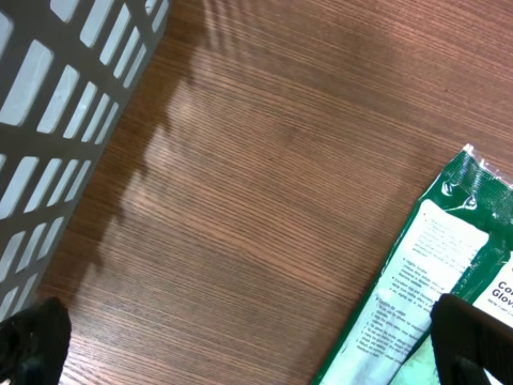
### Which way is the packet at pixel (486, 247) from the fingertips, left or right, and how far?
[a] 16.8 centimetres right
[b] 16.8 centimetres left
a

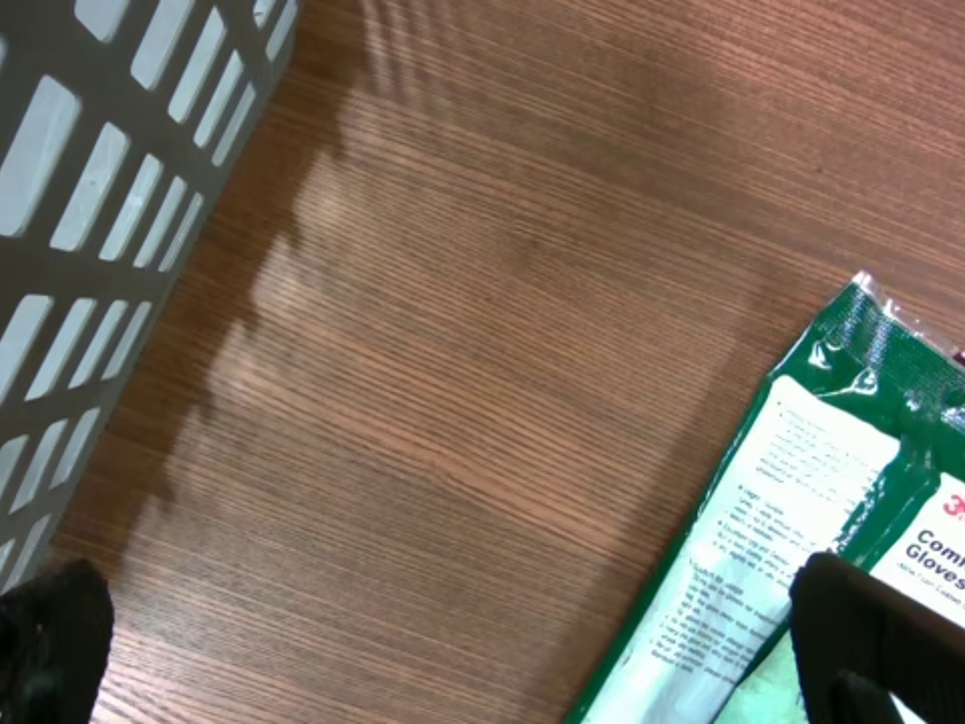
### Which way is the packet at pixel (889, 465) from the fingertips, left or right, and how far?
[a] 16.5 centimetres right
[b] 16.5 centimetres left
a

